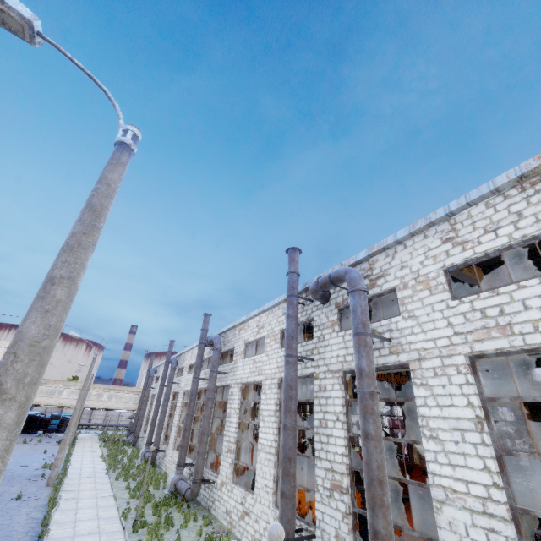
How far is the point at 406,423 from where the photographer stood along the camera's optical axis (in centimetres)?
2486

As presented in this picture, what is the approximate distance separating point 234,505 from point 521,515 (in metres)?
12.1

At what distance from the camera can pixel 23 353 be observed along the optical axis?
2469 millimetres

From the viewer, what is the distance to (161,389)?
106ft

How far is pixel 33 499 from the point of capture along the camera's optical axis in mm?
15703

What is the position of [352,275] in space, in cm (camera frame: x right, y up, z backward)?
(295, -17, -967)

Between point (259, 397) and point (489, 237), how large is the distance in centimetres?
4701

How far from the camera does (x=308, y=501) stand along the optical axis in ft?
43.9

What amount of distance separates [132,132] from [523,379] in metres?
27.4

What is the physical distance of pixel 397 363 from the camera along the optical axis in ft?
28.0

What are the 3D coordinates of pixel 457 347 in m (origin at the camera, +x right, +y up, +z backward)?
(4.98, -2.06, -7.20)

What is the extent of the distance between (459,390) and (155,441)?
2918 cm

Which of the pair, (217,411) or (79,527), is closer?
(79,527)

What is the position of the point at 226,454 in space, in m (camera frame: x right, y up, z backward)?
(-2.60, -10.99, -16.17)

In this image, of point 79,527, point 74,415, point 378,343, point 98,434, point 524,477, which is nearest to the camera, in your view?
point 378,343

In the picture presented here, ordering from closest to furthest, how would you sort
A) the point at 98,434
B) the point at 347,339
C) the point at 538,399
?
the point at 538,399
the point at 347,339
the point at 98,434

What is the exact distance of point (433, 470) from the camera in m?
6.86

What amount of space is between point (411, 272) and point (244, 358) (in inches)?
492

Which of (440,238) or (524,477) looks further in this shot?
(524,477)

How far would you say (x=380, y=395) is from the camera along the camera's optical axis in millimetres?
27703

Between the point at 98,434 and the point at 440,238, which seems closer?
the point at 440,238

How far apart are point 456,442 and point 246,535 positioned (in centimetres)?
1136

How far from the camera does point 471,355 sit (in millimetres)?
6957
